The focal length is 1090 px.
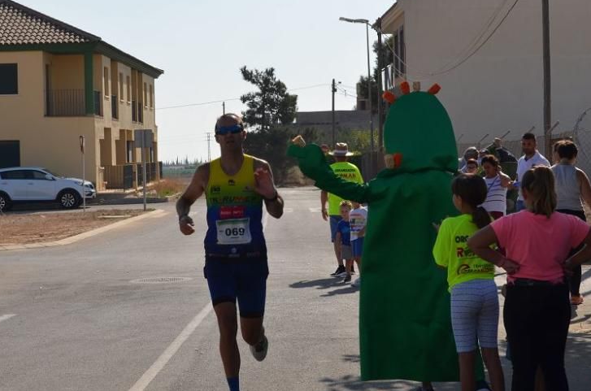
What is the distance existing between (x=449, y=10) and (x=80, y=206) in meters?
16.2

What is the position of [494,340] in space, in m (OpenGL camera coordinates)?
(1.15, -0.84, -6.34)

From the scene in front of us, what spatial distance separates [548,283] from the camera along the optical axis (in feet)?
18.8

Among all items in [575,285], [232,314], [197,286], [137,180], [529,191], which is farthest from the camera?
[137,180]

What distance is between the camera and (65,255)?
804 inches

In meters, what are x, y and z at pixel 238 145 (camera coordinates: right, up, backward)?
(-0.37, 0.32, -7.02)

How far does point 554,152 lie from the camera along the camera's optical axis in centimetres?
1164

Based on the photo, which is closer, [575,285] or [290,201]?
[575,285]

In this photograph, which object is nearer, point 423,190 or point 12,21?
point 423,190

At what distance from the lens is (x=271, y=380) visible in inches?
321

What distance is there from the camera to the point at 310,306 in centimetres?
1218

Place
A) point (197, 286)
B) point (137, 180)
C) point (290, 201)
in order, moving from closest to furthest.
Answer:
point (197, 286)
point (290, 201)
point (137, 180)

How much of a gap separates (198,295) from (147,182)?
149 feet

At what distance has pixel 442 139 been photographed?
7.31 meters

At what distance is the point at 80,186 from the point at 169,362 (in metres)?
32.0

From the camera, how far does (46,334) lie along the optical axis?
10.6 meters

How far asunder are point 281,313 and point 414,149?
4.76m

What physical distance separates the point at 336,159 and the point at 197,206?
2491cm

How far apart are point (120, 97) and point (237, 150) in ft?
159

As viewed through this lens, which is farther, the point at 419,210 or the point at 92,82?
the point at 92,82

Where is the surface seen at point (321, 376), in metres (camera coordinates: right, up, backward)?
(0.20, -1.36, -8.21)

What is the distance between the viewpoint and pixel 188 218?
717cm

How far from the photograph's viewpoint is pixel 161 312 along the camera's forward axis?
11956mm
